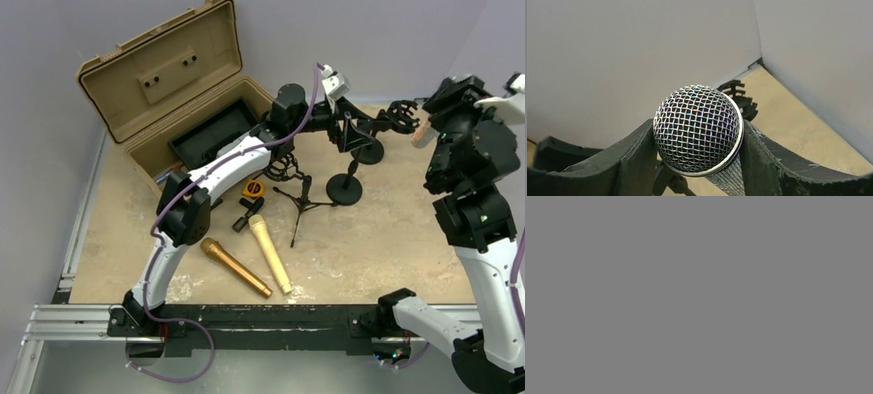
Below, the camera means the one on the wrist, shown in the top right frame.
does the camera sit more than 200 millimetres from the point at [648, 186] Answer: No
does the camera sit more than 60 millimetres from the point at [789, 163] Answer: Yes
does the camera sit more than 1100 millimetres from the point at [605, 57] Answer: No
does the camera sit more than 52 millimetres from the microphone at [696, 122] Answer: Yes
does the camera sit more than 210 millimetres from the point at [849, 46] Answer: Yes
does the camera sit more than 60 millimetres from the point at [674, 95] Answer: Yes
